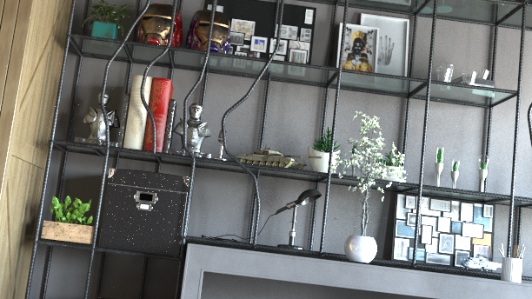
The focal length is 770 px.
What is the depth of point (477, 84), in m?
5.06
